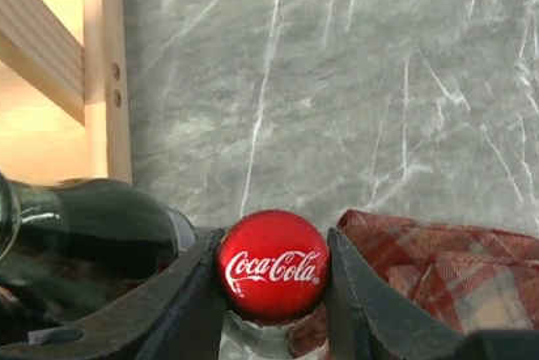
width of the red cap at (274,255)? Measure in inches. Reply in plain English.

The real width of the red cap at (274,255) is roughly 1.1 inches.

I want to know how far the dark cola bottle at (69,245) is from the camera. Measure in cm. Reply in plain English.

The distance between the lens and the dark cola bottle at (69,245) is 15.1 centimeters.

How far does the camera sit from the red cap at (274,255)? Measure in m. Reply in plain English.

Looking through the camera, the red cap at (274,255) is about 0.122 meters away.

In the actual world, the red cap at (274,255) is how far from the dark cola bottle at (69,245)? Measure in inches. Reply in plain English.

The estimated distance from the dark cola bottle at (69,245) to the red cap at (274,255) is 2.7 inches.

